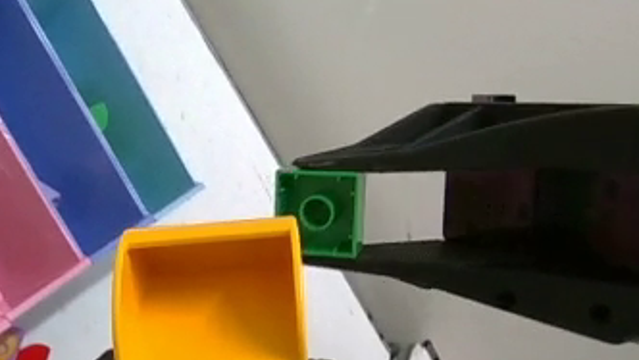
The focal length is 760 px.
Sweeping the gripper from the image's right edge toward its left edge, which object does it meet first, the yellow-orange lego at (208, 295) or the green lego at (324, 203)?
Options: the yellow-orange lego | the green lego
the green lego
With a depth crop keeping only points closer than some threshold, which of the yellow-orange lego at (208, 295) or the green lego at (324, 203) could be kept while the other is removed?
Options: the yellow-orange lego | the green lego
the yellow-orange lego
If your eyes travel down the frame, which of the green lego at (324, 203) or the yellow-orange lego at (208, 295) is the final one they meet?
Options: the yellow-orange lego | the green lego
the yellow-orange lego
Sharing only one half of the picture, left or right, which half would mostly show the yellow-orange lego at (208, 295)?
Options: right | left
left
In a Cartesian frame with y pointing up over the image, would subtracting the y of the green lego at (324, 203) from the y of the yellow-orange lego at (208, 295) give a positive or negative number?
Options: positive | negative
negative
